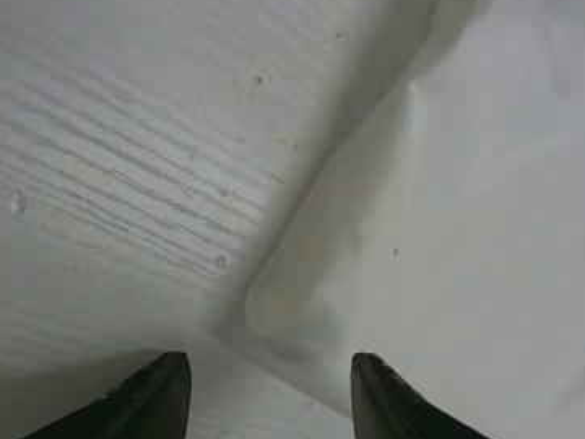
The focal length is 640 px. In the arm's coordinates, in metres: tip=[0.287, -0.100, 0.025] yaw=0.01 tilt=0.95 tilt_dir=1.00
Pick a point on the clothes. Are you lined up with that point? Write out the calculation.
Clothes: at (543, 225)
Spot straight below the gripper: (230, 356)
Offset right in the picture: about 0.135 m
Offset up in the picture: about 0.031 m
Picture right, in the arm's axes = (cos(yaw), sin(yaw)) = (cos(0.01), sin(0.01)) = (1.000, 0.010)
Picture up, in the arm's axes = (-sin(yaw), cos(yaw)) = (-0.010, 1.000)
Move = offset right * picture right + offset up * picture up = 0.135 * (1.000, 0.010) + 0.031 * (-0.010, 1.000) = (0.135, 0.032) m
New position = tip + move = (0.287, -0.100) + (0.135, 0.032) = (0.422, -0.068) m
Length of the move = sqrt(0.135^2 + 0.032^2) = 0.139 m
Lined up (within 0.02 m)? 0.139 >= 0.02, so no
